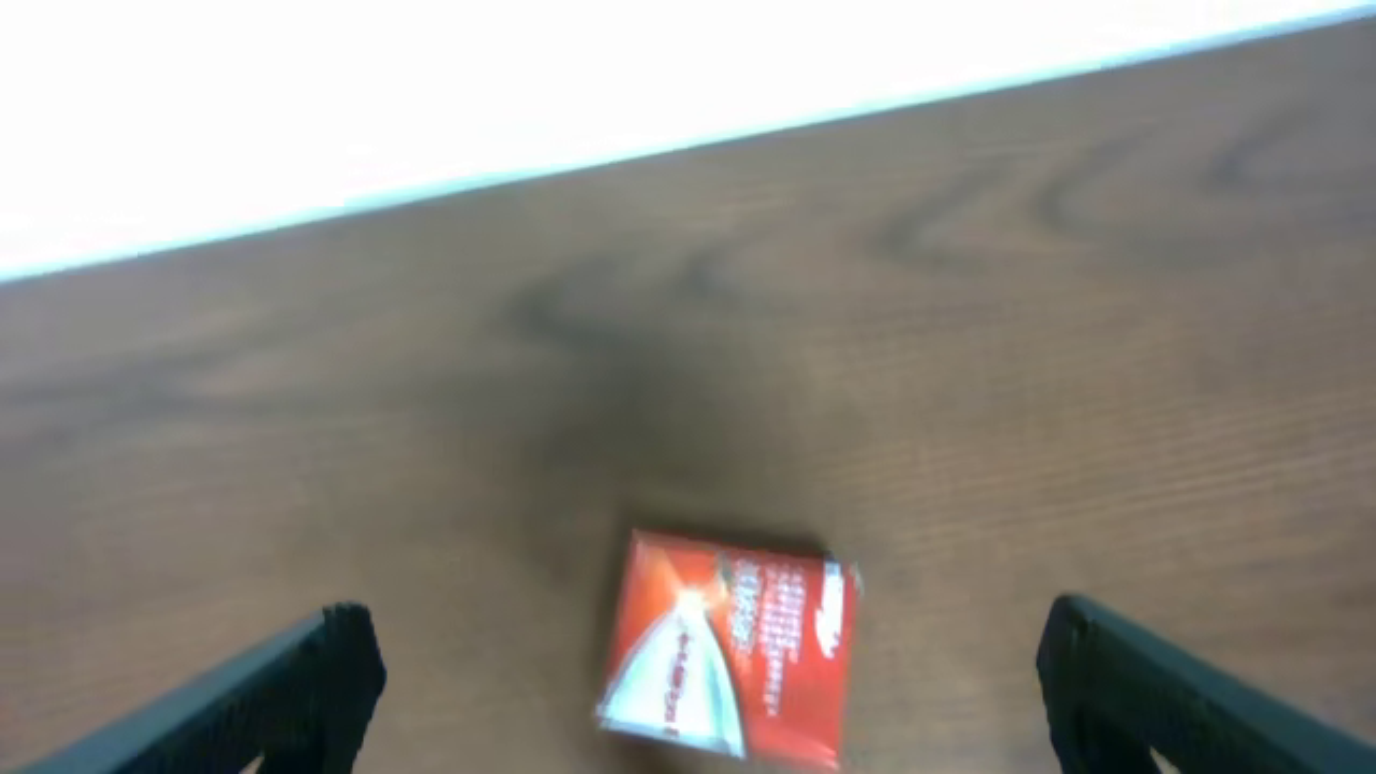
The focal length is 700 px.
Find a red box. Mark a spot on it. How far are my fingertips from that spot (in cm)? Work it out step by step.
Where the fingertips would meet: at (686, 636), depth ≈ 9.5 cm
Red box: at (734, 613), depth ≈ 25.7 cm
Ahead = object depth - fingertip depth = 25.7 - 9.5 = 16.2 cm
Right of the fingertips ≈ 1.6 cm
Down from the fingertips ≈ 4.9 cm
Distance = √(ahead² + right² + down²) = √(16.2² + 1.6² + 4.9²) = 17.0 cm
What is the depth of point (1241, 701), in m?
0.064
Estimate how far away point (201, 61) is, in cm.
30.0
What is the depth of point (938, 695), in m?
0.275
